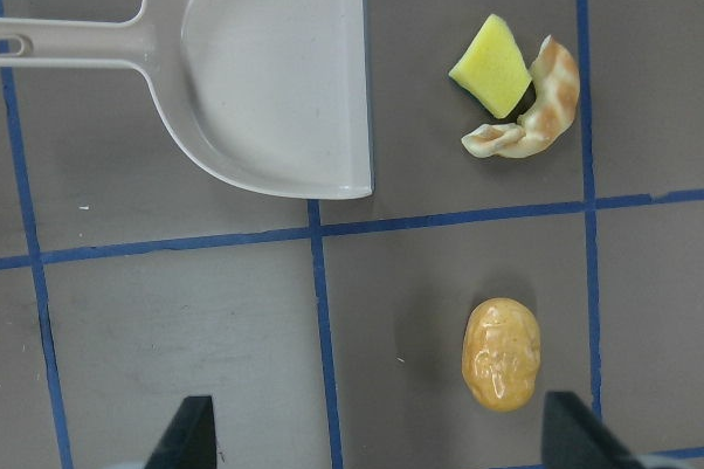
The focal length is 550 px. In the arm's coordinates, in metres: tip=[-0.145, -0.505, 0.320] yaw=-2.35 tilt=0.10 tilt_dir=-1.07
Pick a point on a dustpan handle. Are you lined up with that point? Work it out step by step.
Dustpan handle: pixel (32, 42)
Going straight down, the gripper lands at: (350, 270)
Error right in the image ≈ -0.219 m
Error up in the image ≈ 0.172 m
Image right, in the arm's axes = (cos(yaw), sin(yaw)) = (cos(-2.35), sin(-2.35)) = (-0.703, -0.711)
Image up, in the arm's axes = (-sin(yaw), cos(yaw)) = (0.711, -0.703)
Move = error right × image right + error up × image up = -0.219 × (-0.703, -0.711) + 0.172 × (0.711, -0.703) = (0.276, 0.035) m
Target = tip + move = (-0.145, -0.505) + (0.276, 0.035) = (0.131, -0.470) m
Length of the move = √(0.276² + 0.035²) = 0.278 m
Lined up (within 0.02 m)? 0.278 ≥ 0.02, so no
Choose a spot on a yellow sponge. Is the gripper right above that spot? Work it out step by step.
Yellow sponge: pixel (491, 71)
Going straight down, the gripper lands at: (350, 270)
Error right in the image ≈ 0.113 m
Error up in the image ≈ 0.158 m
Image right, in the arm's axes = (cos(yaw), sin(yaw)) = (cos(-2.35), sin(-2.35)) = (-0.703, -0.711)
Image up, in the arm's axes = (-sin(yaw), cos(yaw)) = (0.711, -0.703)
Move = error right × image right + error up × image up = 0.113 × (-0.703, -0.711) + 0.158 × (0.711, -0.703) = (0.033, -0.191) m
Target = tip + move = (-0.145, -0.505) + (0.033, -0.191) = (-0.112, -0.696) m
Length of the move = √(0.033² + (-0.191)²) = 0.194 m
Lined up (within 0.02 m)? 0.194 ≥ 0.02, so no
